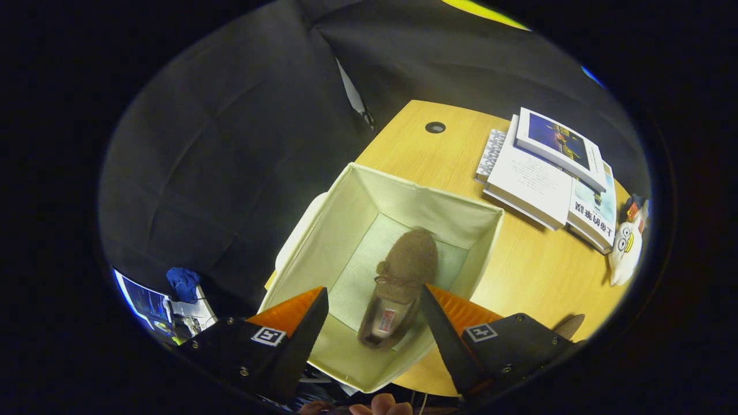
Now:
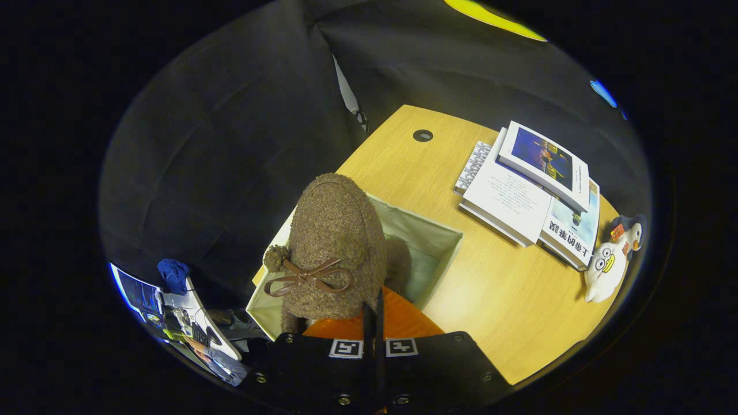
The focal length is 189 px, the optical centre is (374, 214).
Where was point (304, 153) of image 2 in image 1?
[313, 154]
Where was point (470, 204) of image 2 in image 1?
[495, 189]
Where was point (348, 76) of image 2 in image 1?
[352, 76]
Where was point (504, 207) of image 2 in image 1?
[529, 190]
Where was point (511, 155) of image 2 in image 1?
[528, 138]
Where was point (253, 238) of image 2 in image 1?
[264, 244]
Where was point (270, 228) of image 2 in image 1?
[280, 233]
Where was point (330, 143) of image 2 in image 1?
[339, 144]
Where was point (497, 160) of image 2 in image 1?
[515, 144]
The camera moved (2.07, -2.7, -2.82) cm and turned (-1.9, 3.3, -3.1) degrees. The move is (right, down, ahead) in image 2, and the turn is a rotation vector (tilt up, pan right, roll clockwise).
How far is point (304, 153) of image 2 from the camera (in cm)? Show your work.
Match in image 1: (313, 154)
Lens distortion: too large to triangulate
Estimated depth ≈ 78.2 cm
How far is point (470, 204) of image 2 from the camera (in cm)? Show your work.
Match in image 1: (495, 189)
Lens distortion: too large to triangulate
Estimated depth ≈ 31.7 cm
